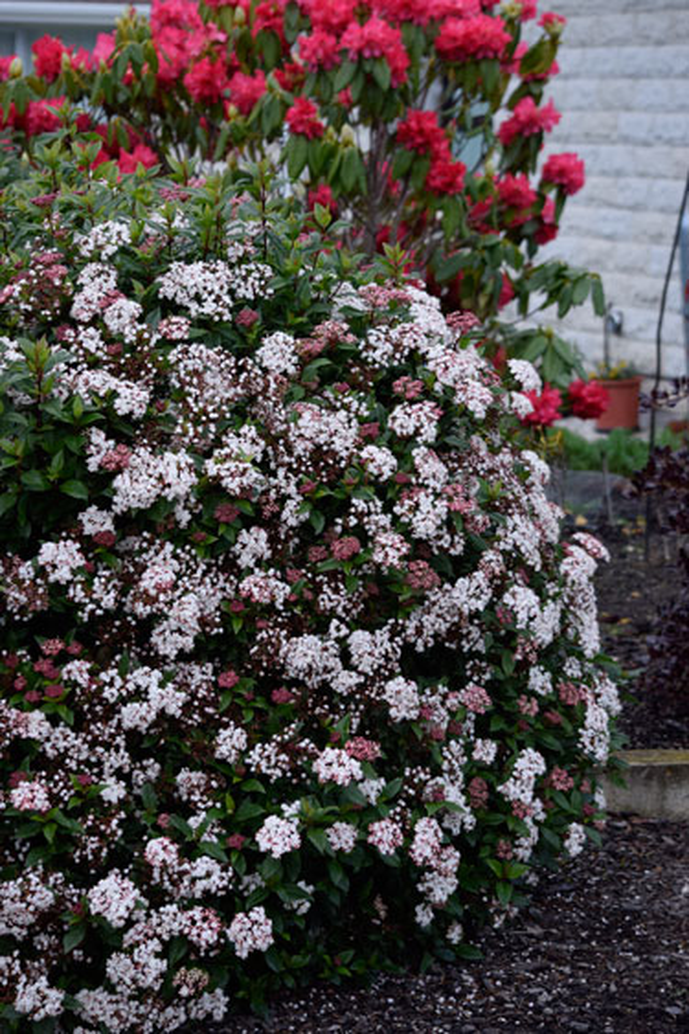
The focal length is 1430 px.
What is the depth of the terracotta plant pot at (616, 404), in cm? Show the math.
Opposite edges: (619, 379), (618, 430)
True size ≈ 31.7 cm
Apparent size = √((619 - 618)² + (430 - 379)²) = 51 px
Distance = focal length × true size / apparent size = 1430 × 31.7 / 51 = 888.8 cm
